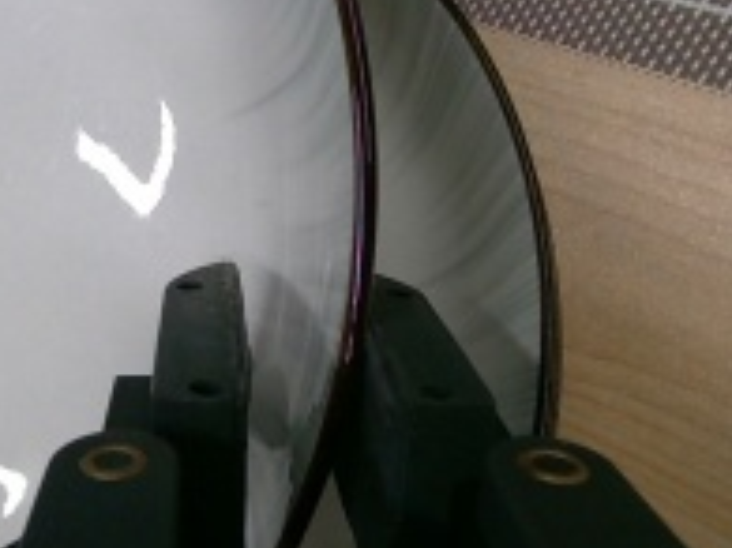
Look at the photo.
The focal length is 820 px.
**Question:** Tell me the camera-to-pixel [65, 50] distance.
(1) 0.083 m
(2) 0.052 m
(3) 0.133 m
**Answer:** (3) 0.133 m

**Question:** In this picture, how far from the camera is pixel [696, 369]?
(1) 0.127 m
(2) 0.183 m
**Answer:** (1) 0.127 m

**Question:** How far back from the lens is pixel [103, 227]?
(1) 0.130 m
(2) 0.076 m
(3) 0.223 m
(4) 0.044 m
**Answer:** (1) 0.130 m

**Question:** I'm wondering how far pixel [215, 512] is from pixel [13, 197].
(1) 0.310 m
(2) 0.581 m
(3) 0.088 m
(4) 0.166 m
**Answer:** (3) 0.088 m

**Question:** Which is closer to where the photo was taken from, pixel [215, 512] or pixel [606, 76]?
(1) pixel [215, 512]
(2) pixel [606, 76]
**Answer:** (1) pixel [215, 512]

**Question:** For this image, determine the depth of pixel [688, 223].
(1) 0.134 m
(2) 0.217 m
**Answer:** (1) 0.134 m

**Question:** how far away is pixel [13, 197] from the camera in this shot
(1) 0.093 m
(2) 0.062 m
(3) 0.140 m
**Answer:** (3) 0.140 m

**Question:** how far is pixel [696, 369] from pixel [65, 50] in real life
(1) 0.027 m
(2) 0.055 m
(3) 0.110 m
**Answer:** (3) 0.110 m

